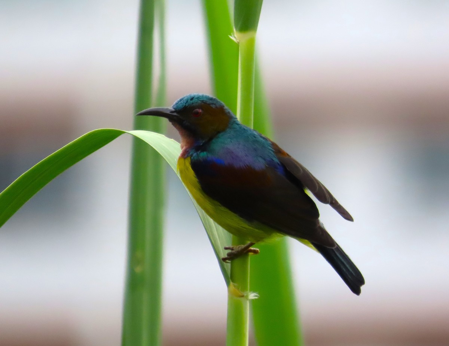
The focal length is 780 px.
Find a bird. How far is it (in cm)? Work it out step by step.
Pixel: (251, 183)
Opposite edges: (150, 108), (363, 284)
Apparent span = √((363 − 150)² + (284 − 108)²) = 276 px
Physical span ≈ 11.8 cm
Depth = focal length × physical span ÷ apparent span = 780 × 11.8 ÷ 276 = 33.3 cm
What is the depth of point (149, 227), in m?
0.292
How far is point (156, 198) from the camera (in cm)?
29.6
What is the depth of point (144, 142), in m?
0.295
